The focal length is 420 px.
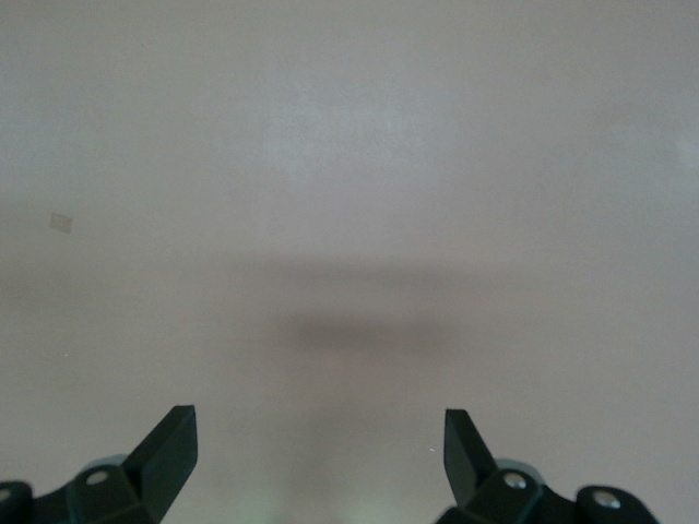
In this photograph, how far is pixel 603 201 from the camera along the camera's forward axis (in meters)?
0.574

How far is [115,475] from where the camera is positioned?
11.0 cm

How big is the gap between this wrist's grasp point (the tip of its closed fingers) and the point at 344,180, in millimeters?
440

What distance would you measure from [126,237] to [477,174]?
490 mm

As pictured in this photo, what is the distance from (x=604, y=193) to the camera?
1.879 feet

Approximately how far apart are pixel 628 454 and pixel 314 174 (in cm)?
63.3

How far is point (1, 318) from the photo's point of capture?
60.1cm

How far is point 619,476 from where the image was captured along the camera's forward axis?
64.7cm

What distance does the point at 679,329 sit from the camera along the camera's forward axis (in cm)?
60.6

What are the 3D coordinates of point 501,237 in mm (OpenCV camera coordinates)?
(207, -36, 583)

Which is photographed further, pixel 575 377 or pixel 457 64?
pixel 575 377

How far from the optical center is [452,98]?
0.551 meters

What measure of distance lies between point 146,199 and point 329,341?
12.56 inches

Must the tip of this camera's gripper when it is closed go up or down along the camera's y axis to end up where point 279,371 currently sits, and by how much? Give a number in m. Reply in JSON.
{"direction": "down", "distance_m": 0.098}

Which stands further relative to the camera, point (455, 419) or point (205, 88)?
point (205, 88)

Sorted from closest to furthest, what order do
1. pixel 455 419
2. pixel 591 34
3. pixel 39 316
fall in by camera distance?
pixel 455 419 < pixel 591 34 < pixel 39 316

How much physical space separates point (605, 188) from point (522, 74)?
19.1cm

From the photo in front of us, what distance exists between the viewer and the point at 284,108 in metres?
0.553

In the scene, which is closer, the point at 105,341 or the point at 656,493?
the point at 105,341

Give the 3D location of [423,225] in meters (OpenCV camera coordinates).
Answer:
(0.097, -0.052, 0.580)

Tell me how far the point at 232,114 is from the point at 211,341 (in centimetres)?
31.6

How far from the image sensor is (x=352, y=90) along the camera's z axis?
1.801 ft

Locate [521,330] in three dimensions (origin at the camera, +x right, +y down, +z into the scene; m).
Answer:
(0.243, 0.096, 0.606)

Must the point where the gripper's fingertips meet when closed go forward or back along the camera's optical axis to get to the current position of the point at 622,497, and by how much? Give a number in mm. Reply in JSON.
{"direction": "back", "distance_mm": 69}

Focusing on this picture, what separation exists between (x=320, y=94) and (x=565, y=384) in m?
0.541

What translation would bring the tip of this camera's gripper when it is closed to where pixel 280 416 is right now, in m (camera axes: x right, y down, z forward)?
(-0.097, 0.168, 0.464)

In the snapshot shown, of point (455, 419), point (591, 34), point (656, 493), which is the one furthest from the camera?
point (656, 493)
